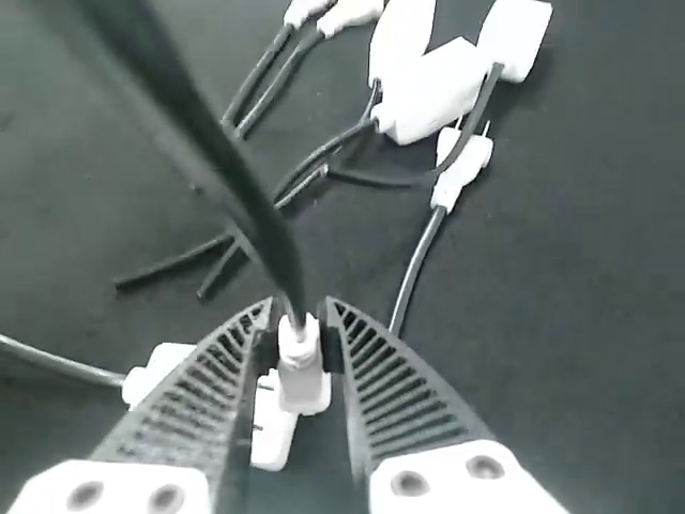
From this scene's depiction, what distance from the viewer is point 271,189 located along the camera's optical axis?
0.21 m

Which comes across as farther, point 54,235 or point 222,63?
point 222,63

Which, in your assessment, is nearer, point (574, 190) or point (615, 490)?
point (615, 490)

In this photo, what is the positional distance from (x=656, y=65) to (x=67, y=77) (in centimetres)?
31.1

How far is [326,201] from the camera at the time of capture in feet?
0.69

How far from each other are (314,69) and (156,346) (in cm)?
16.5

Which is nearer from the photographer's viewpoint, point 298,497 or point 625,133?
point 298,497

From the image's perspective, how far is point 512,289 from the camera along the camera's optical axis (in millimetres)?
185

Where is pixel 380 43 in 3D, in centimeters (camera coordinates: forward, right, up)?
(23.9, 2.1, 10.1)

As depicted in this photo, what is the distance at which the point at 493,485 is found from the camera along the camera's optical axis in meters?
0.07

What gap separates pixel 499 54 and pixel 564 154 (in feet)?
0.19

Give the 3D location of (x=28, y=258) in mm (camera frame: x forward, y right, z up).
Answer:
(195, -123, -4)

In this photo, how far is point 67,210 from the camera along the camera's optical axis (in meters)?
0.21

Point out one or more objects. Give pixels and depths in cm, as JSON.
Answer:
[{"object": "white outlet socket", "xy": [270, 441], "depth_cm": 15.0}, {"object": "white two-prong plug", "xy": [300, 369], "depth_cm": 12.1}]

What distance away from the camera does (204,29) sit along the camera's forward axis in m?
0.28

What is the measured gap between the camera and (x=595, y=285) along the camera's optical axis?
0.19 metres

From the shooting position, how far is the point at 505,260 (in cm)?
19.2

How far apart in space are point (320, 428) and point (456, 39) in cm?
22.2
